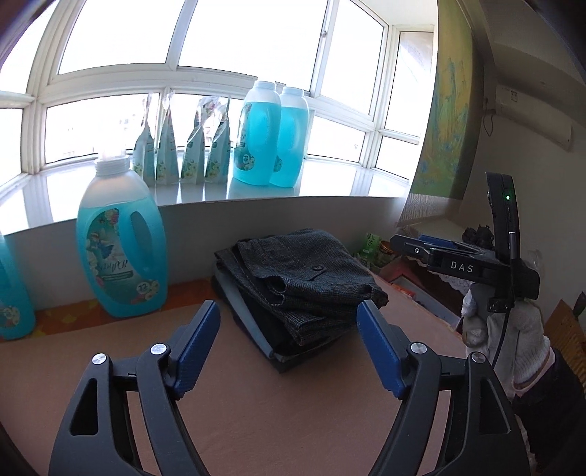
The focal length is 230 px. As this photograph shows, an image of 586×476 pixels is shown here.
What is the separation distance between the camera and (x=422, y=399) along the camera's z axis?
4.8 cm

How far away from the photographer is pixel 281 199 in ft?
1.646

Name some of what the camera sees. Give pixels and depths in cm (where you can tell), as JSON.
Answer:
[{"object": "grey houndstooth pants", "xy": [304, 278]}, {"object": "brown table", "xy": [286, 410], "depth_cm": 24.6}]

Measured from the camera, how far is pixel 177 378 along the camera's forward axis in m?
0.063

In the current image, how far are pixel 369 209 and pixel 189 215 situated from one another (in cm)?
55.7

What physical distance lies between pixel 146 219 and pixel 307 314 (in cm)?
27.0

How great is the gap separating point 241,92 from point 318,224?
2.999 ft

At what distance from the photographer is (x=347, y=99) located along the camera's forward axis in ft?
4.543

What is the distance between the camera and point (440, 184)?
3.337 feet

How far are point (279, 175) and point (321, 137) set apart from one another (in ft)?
3.641

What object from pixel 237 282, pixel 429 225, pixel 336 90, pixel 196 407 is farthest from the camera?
pixel 336 90

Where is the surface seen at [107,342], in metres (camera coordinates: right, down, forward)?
(-0.300, 0.164, 0.258)

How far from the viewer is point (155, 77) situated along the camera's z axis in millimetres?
707

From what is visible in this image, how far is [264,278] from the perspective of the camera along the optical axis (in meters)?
0.335

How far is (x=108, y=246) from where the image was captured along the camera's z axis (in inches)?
10.00

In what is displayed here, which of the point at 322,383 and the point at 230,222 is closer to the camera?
the point at 322,383

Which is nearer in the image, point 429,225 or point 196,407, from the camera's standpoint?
point 196,407

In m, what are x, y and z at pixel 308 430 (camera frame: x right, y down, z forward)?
(0.026, 0.244, 0.221)
